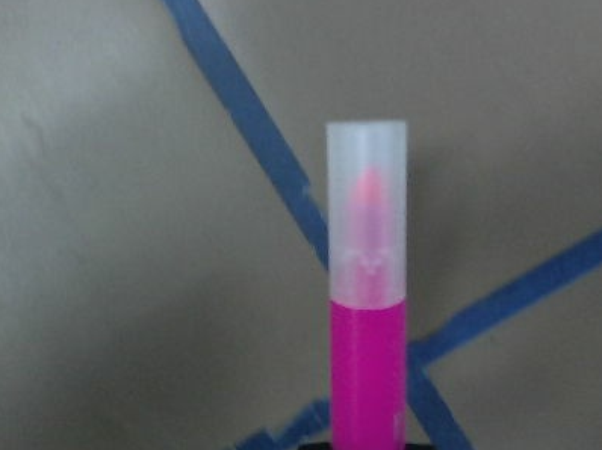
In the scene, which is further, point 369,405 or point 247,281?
point 247,281

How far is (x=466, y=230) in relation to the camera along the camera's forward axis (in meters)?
0.21

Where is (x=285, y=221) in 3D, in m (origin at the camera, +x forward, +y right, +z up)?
(0.210, -0.005, 0.001)

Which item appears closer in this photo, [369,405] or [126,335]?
[369,405]

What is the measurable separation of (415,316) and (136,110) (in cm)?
10.3

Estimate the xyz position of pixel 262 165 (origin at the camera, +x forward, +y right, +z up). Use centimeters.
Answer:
(20.8, -1.1, 1.8)

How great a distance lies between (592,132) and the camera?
0.684ft

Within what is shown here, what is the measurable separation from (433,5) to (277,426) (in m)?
0.14

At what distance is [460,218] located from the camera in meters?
0.21

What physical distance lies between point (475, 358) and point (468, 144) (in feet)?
0.22

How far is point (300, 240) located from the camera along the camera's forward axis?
21.1 cm

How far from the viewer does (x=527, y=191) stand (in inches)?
8.28

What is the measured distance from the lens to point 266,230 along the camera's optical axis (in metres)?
0.21

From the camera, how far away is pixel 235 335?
8.41 inches

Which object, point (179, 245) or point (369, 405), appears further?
point (179, 245)

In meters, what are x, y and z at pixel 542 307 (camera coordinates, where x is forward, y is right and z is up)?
(0.214, 0.074, -0.025)

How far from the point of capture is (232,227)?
0.688ft

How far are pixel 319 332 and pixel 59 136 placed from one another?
96 mm

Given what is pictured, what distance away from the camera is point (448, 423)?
0.22m

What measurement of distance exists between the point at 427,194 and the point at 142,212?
8.5 centimetres

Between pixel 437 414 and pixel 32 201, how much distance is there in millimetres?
139
